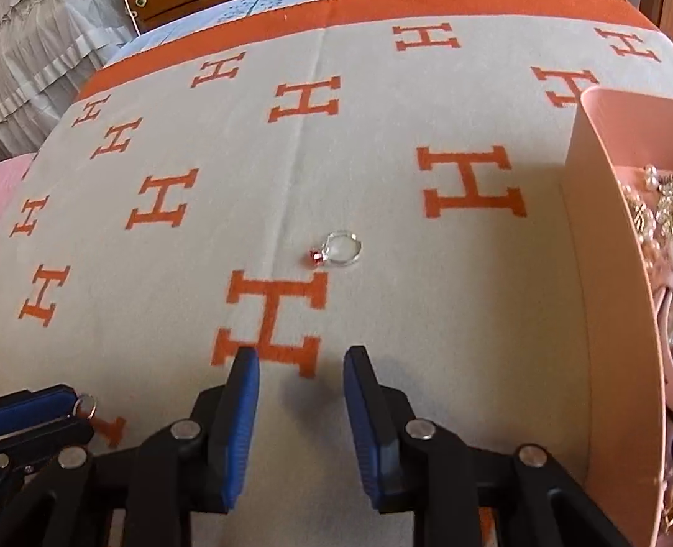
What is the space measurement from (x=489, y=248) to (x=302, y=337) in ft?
0.274

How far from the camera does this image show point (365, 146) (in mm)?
191

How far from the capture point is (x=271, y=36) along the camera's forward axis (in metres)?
0.293

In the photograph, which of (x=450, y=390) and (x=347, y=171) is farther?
(x=347, y=171)

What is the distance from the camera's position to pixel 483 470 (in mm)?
73

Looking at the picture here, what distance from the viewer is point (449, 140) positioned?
0.591ft

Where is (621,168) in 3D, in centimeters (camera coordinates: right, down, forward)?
(14.3, -4.9, 14.4)

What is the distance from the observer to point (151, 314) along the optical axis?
6.68 inches

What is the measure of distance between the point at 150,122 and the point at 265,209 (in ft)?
0.550

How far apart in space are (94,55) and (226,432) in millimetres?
1323

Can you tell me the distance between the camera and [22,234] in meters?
0.246

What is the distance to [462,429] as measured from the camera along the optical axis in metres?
0.117

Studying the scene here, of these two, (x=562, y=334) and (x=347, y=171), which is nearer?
(x=562, y=334)

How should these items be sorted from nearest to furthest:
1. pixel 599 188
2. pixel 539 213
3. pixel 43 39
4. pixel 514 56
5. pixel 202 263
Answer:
pixel 599 188
pixel 539 213
pixel 202 263
pixel 514 56
pixel 43 39

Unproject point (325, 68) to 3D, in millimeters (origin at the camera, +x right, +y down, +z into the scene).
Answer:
(-5, -144, 240)

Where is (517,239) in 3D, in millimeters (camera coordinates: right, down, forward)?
(76, -13, 145)

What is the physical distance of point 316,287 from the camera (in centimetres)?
15.6

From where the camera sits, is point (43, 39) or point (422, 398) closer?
point (422, 398)

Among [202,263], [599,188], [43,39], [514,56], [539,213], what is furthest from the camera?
[43,39]

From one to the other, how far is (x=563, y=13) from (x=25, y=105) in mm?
1726

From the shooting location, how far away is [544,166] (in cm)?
15.9
